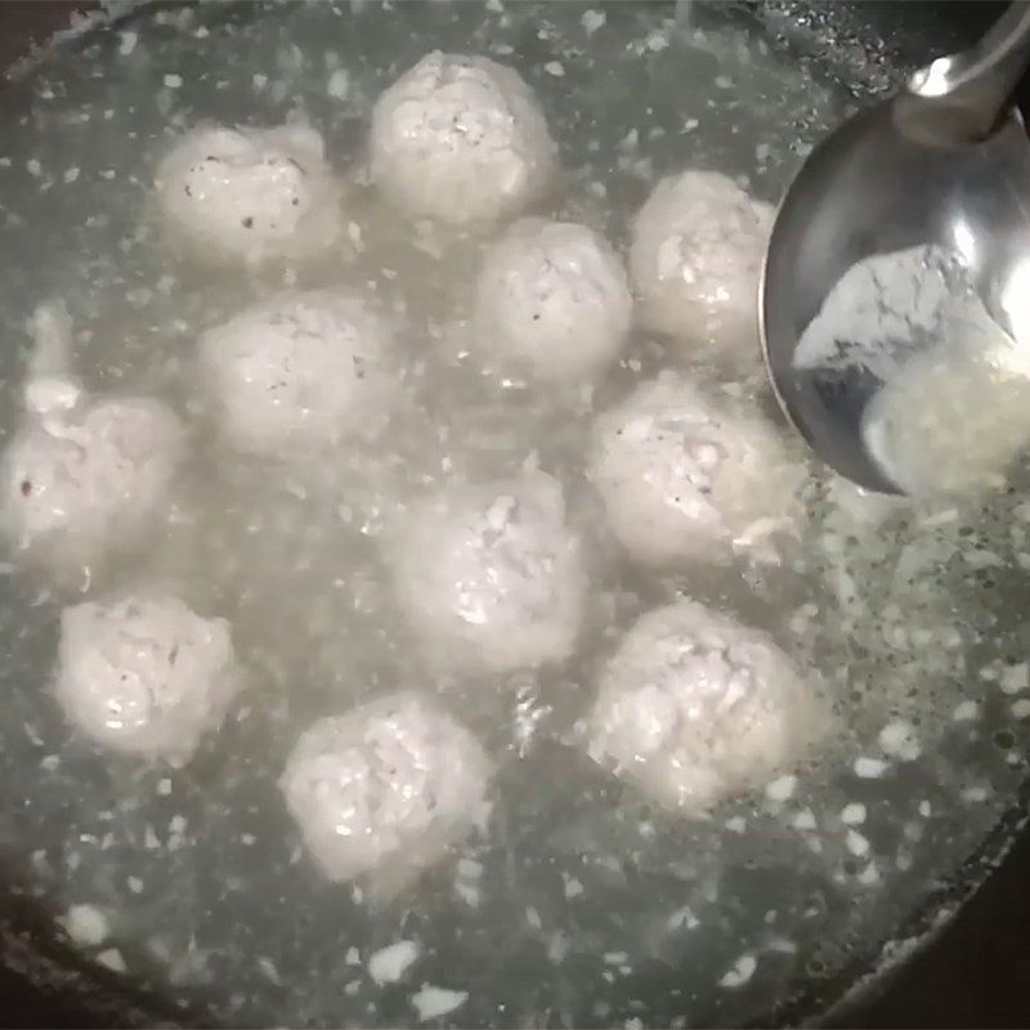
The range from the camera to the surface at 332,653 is 34 centimeters.
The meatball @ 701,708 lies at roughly 32 centimeters from the camera.
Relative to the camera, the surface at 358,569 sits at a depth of 35 centimeters.
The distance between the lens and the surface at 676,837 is 33 centimeters.
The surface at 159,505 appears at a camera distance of 35 centimeters.
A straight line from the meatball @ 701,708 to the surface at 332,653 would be 7 centimeters long.
